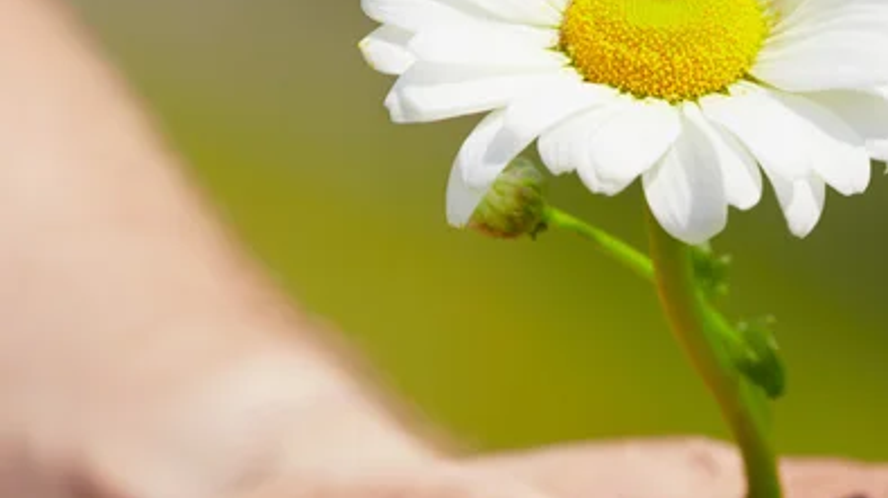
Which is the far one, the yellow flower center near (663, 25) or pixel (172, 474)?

Pixel (172, 474)

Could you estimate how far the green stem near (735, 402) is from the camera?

47.1 centimeters

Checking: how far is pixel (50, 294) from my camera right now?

66.1 centimeters

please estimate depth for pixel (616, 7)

42.6 centimeters

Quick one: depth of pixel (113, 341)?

64.9 centimeters

